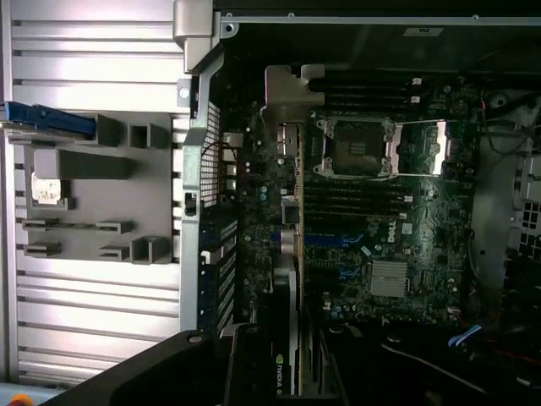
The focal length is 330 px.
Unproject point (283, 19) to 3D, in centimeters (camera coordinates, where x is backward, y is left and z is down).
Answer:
(-26.1, -1.1, -14.8)

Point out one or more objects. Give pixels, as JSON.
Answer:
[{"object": "gpu", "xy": [287, 255]}]

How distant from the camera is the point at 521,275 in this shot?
344 mm

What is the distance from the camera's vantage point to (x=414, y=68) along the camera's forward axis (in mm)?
383

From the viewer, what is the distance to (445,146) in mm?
346

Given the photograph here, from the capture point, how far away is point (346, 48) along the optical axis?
0.33 m

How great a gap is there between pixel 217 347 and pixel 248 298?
0.35 m

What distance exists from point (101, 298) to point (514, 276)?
0.53 meters

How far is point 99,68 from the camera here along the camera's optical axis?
455 mm

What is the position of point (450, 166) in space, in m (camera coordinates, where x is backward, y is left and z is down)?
(-0.392, -0.215, -0.049)

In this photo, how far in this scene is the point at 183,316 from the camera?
0.29 metres

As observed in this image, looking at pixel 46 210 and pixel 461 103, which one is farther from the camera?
pixel 46 210

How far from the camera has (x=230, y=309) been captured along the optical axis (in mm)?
410

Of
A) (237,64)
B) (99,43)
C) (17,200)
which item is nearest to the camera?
(237,64)

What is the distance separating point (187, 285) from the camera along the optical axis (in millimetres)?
289

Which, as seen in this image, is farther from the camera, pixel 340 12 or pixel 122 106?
pixel 122 106

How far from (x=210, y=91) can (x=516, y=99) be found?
367mm

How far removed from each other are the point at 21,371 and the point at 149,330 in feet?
0.76
